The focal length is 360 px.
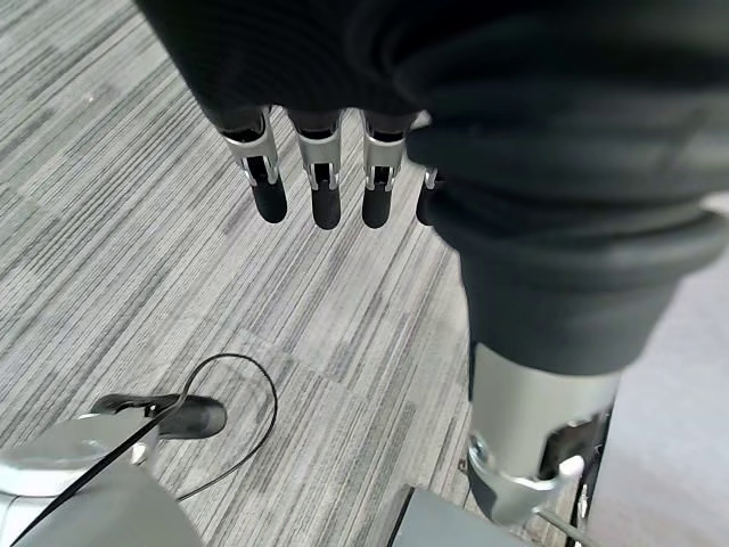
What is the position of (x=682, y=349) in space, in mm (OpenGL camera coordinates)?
(820, -142, -947)

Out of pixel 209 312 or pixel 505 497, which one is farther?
pixel 209 312

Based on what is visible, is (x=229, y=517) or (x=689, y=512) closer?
(x=229, y=517)

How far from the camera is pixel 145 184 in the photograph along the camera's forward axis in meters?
0.60

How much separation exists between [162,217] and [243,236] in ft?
0.43

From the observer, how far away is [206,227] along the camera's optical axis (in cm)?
63.1

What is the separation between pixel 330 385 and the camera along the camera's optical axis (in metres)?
0.69

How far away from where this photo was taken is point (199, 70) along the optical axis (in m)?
0.07

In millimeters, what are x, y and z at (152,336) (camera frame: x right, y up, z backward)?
(-350, -65, -566)

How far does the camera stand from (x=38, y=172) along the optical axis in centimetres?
53.9

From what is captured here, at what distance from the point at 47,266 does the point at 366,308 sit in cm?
52.3

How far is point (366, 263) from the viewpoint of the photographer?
2.522 feet

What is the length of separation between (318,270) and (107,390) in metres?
0.39

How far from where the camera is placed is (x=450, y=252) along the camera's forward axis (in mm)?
891

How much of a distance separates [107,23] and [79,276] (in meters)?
0.46

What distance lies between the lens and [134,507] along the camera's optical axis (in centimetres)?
18.1

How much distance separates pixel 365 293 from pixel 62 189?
1.745 feet

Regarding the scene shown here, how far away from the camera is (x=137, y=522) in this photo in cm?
17.2

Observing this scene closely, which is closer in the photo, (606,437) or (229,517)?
(229,517)

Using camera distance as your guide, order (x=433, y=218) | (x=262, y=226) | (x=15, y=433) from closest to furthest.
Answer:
(x=433, y=218), (x=15, y=433), (x=262, y=226)

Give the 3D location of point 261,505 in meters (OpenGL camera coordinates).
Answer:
(-0.187, -0.350, -0.598)

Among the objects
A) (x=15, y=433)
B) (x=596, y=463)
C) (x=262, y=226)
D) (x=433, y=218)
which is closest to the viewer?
(x=433, y=218)

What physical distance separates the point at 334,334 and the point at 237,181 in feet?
1.13
